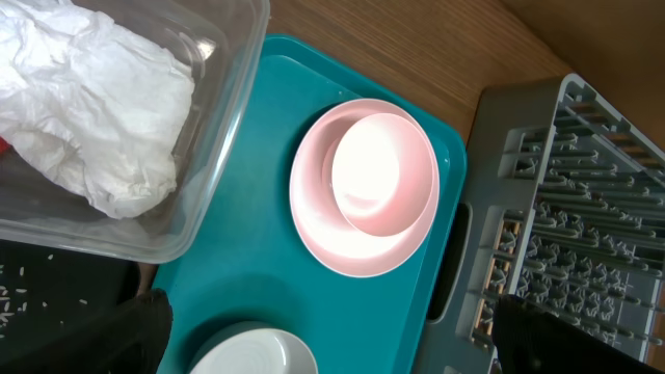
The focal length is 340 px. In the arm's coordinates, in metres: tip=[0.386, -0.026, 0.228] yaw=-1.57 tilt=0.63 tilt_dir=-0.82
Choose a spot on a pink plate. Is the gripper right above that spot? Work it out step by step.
Pink plate: at (361, 255)
Where the gripper would land: (208, 215)
Gap right in the picture ~ 0.155 m
Gap up in the picture ~ -0.050 m
Picture right, in the arm's axes = (cos(yaw), sin(yaw)) = (cos(-1.57), sin(-1.57)) = (0.001, -1.000)
Picture up, in the arm's axes = (-sin(yaw), cos(yaw)) = (1.000, 0.001)
Move = gap right * picture right + gap up * picture up = 0.155 * (0.001, -1.000) + (-0.050) * (1.000, 0.001) = (-0.050, -0.155) m
Goal = tip + move = (0.386, -0.026) + (-0.050, -0.155) = (0.336, -0.181) m
Distance to move = sqrt((-0.050)**2 + (-0.155)**2) = 0.163 m
Lined up (within 0.02 m)? 0.163 >= 0.02, so no
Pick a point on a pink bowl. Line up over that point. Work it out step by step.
Pink bowl: at (384, 162)
Where the gripper would land: (208, 215)
Gap right in the picture ~ 0.187 m
Gap up in the picture ~ 0.051 m
Picture right, in the arm's axes = (cos(yaw), sin(yaw)) = (cos(-1.57), sin(-1.57)) = (0.001, -1.000)
Picture up, in the arm's axes = (-sin(yaw), cos(yaw)) = (1.000, 0.001)
Move = gap right * picture right + gap up * picture up = 0.187 * (0.001, -1.000) + 0.051 * (1.000, 0.001) = (0.051, -0.187) m
Goal = tip + move = (0.386, -0.026) + (0.051, -0.187) = (0.437, -0.213) m
Distance to move = sqrt(0.051**2 + (-0.187)**2) = 0.194 m
Lined up already (within 0.02 m)? 0.194 >= 0.02, so no
